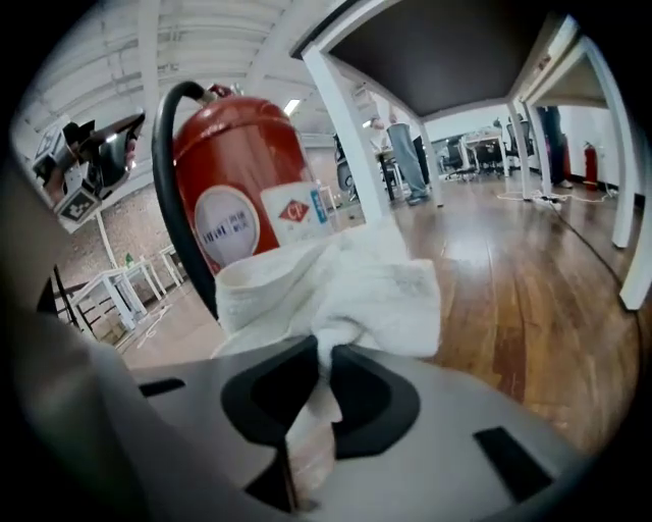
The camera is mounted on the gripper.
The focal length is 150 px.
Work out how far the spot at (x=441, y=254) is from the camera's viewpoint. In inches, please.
About 20 inches from the camera.
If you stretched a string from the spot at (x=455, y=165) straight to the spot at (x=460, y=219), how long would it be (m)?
Around 4.27 metres, point to point.
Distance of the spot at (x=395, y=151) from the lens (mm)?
Depth: 1379 millimetres.
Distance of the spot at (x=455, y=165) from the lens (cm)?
Somewhere near 305 centimetres.
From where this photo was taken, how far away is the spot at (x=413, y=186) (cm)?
145 centimetres from the camera.
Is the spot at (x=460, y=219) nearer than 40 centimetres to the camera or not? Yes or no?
no
